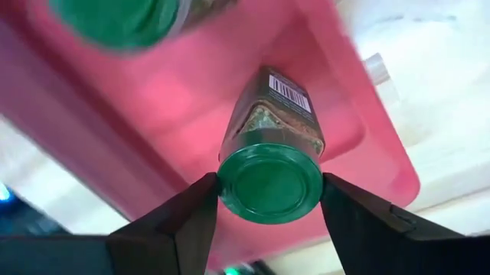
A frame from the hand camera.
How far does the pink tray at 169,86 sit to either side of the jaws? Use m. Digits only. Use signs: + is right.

-0.072

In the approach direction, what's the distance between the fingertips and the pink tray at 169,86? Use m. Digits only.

0.103

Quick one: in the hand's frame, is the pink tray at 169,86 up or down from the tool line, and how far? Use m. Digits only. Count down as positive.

-0.028

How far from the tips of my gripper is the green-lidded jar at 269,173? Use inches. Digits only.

0.5

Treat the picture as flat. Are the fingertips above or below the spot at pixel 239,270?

above

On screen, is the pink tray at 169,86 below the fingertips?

no

